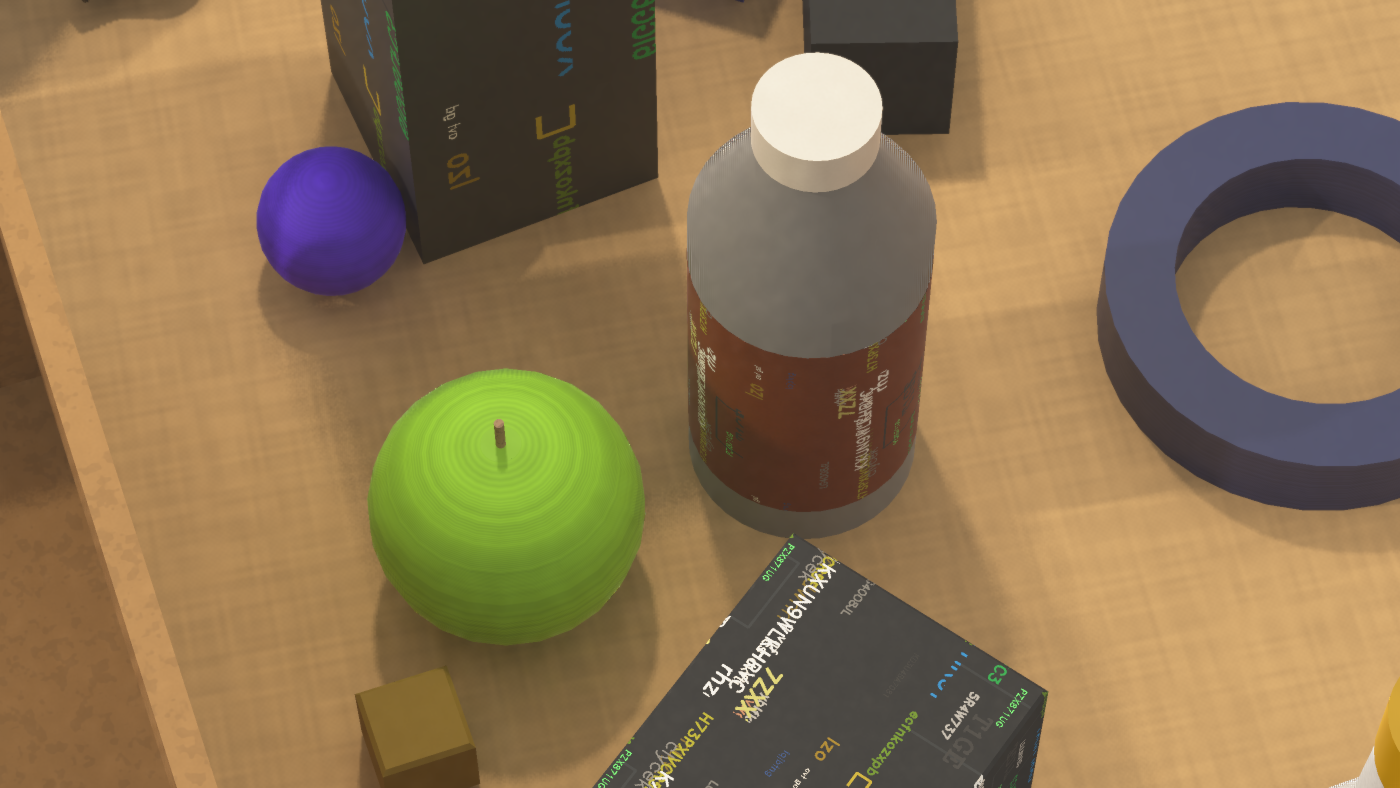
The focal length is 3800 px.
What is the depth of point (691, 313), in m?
0.93
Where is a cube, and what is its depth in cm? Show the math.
Location: (418, 733)
Edge pixels: (369, 753), (466, 723)
Span in pixels = √((466 - 369)² + (753 - 723)²) = 102 px
True span ≈ 2.5 cm
Distance = focal length × true span / span in pixels = 3800 × 2.5 / 102 = 93.1 cm
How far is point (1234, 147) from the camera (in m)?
1.02
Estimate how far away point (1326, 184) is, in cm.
102.8
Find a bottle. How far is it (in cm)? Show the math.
Location: (807, 306)
Edge pixels: (687, 296), (929, 296)
Span in pixels = 929 - 687 = 242 px
True span ≈ 5.8 cm
Distance = focal length × true span / span in pixels = 3800 × 5.8 / 242 = 91.1 cm
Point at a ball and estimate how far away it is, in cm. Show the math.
Location: (331, 221)
Edge pixels: (278, 168), (383, 273)
Span in pixels = √((383 - 278)² + (273 - 168)²) = 148 px
True span ≈ 3.9 cm
Distance = focal length × true span / span in pixels = 3800 × 3.9 / 148 = 100.1 cm
